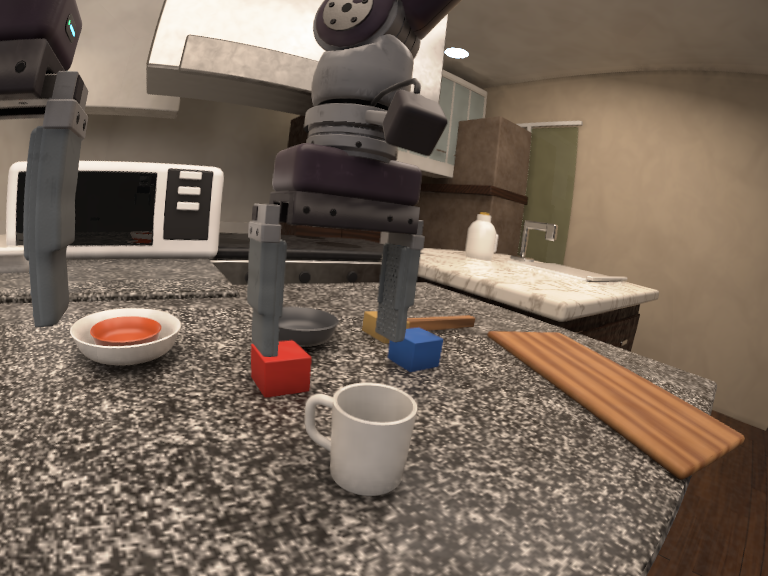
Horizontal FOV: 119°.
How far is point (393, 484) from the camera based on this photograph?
0.32 m

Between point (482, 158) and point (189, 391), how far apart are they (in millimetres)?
3823

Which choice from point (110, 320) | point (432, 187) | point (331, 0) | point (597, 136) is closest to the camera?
point (331, 0)

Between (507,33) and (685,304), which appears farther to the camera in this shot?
(507,33)

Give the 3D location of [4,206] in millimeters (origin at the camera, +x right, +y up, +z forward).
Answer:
(-3709, 796, 2158)

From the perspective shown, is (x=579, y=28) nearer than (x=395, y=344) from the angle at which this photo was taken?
No

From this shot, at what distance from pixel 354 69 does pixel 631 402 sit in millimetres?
640

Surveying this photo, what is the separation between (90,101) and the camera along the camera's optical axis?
73.48 inches

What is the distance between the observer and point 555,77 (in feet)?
11.38

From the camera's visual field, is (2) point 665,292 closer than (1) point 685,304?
No

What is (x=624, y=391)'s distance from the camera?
0.56 meters

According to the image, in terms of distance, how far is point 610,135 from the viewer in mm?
3054

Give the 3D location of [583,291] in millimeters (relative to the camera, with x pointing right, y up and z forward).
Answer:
(860, -15, 1430)

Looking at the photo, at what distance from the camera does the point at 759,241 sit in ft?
6.32

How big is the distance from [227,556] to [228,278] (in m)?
1.37

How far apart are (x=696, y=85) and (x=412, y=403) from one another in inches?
157.12

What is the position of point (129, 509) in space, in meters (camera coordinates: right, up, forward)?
(-0.224, -0.195, 0.228)

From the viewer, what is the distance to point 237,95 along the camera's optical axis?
1831mm

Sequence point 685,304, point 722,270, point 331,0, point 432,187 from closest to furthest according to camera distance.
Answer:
1. point 331,0
2. point 722,270
3. point 685,304
4. point 432,187

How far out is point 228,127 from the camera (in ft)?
11.18

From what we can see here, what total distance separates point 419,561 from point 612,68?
14.018 feet

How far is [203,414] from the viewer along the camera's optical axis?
0.41 metres

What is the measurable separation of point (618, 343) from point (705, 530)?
124.8 centimetres
